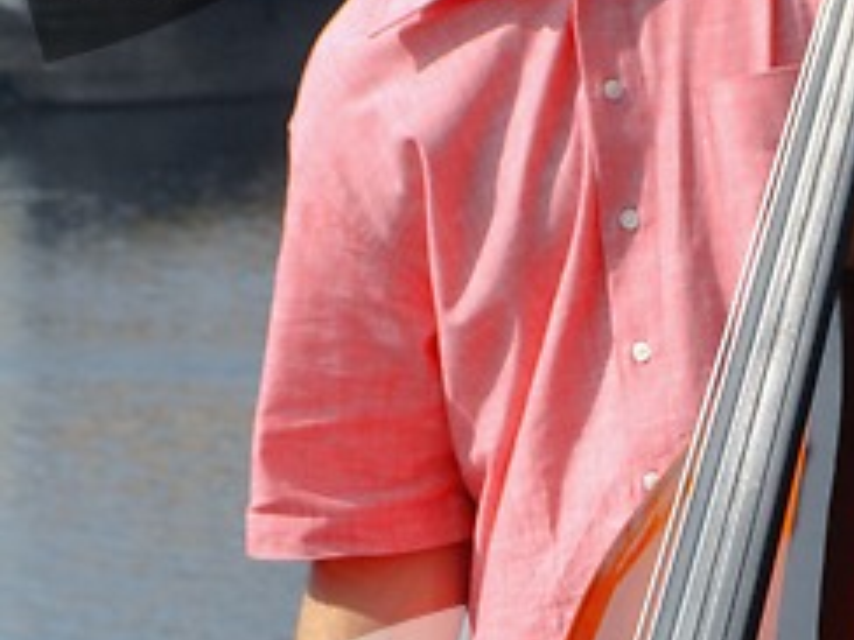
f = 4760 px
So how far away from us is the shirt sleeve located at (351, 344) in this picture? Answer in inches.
107.9 in
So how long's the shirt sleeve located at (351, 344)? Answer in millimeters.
291 mm
